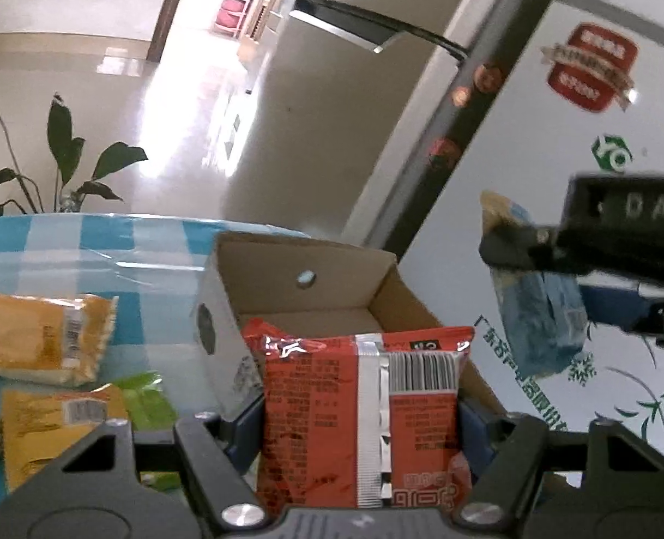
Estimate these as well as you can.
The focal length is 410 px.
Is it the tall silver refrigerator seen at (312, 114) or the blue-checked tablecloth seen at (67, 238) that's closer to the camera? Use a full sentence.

Looking at the tall silver refrigerator seen at (312, 114) and the blue-checked tablecloth seen at (67, 238), the camera sits closer to the blue-checked tablecloth.

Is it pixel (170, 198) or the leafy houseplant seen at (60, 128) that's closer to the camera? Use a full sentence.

Looking at pixel (170, 198) and the leafy houseplant seen at (60, 128), the camera sits closer to the leafy houseplant seen at (60, 128).

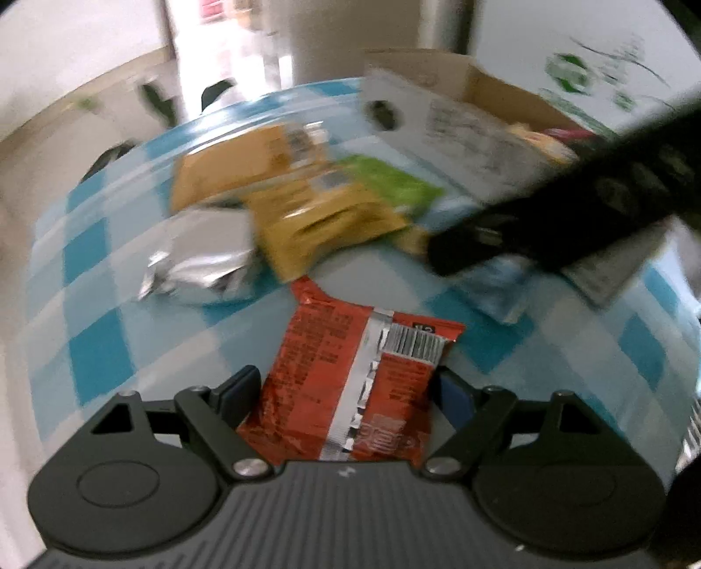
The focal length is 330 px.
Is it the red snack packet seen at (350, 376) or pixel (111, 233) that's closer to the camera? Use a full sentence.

Looking at the red snack packet seen at (350, 376) and pixel (111, 233), the camera sits closer to the red snack packet seen at (350, 376).

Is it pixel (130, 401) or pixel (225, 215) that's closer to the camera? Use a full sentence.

Looking at pixel (130, 401) and pixel (225, 215), the camera sits closer to pixel (130, 401).

